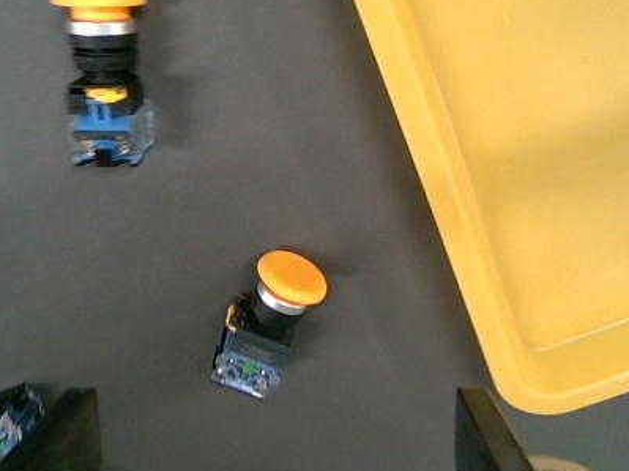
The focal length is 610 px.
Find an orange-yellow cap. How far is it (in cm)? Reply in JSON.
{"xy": [92, 3], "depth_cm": 25.4}
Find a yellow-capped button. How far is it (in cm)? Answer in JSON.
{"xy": [289, 274], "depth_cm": 31.8}
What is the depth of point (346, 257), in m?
0.34
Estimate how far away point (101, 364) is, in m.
0.36
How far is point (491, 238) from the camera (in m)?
0.33
